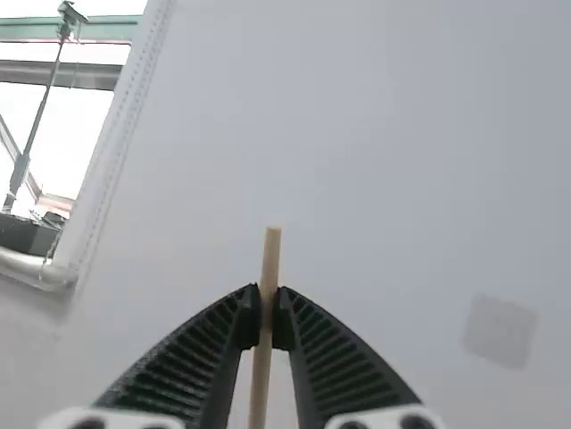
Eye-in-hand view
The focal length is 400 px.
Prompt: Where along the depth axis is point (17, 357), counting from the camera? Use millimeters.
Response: 546

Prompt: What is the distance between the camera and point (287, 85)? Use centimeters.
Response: 49.8

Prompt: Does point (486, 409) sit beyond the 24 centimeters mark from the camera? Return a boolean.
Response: true

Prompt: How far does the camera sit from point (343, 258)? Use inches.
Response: 16.9

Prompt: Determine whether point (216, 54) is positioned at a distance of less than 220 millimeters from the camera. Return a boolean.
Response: false

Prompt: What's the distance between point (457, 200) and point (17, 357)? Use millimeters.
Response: 596

